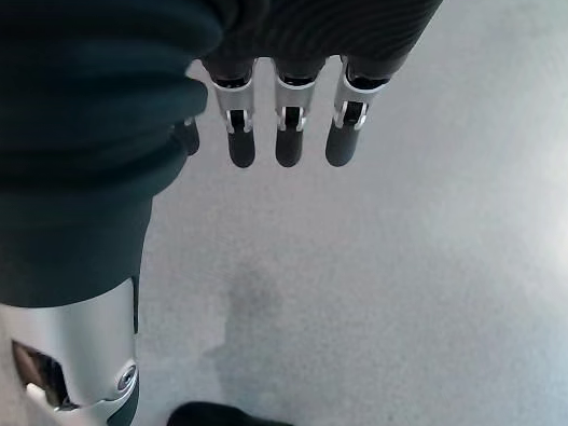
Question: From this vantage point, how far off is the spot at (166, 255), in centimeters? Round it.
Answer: 57 cm from the camera.

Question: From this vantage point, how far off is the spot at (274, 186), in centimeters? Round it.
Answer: 66 cm from the camera.

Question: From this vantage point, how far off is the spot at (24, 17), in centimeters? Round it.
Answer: 5 cm from the camera.

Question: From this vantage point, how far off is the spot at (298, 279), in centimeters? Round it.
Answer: 59 cm from the camera.

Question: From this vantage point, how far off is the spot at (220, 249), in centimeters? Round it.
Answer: 59 cm from the camera.

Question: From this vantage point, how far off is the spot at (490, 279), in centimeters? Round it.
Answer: 64 cm from the camera.

